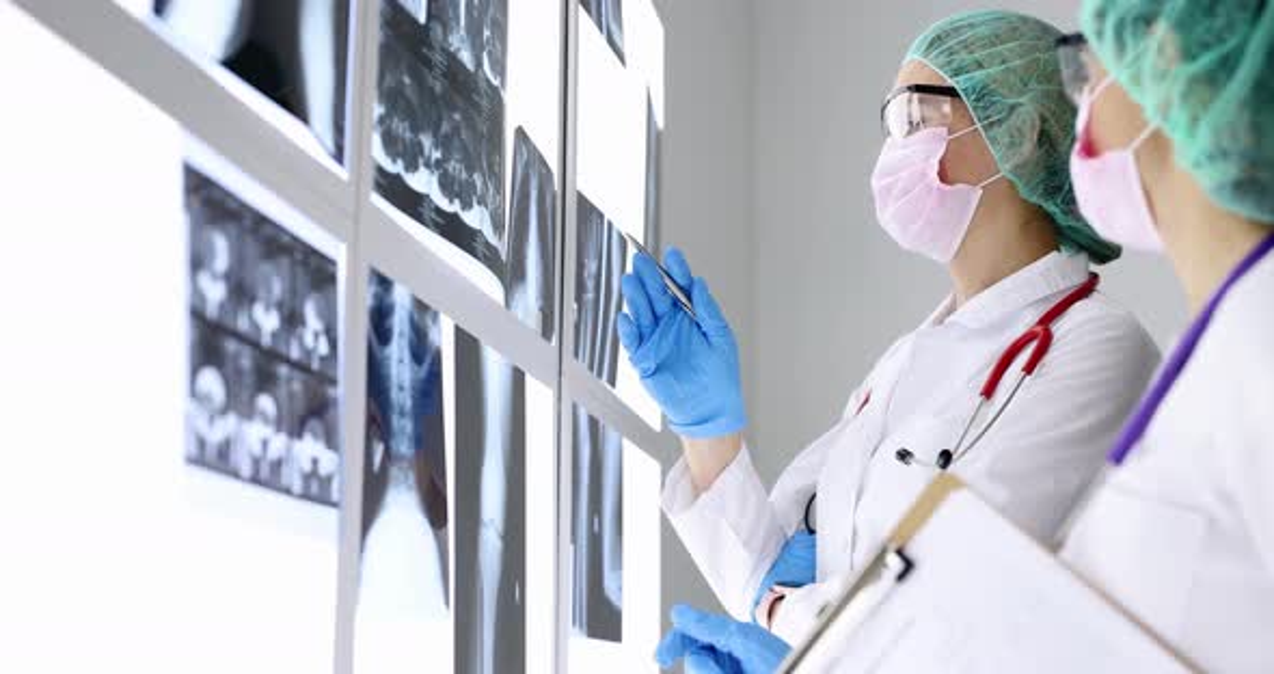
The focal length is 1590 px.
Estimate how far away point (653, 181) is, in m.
2.930
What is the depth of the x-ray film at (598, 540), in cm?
246.9
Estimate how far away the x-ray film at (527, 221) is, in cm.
212.9
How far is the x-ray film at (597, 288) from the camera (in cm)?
246.7
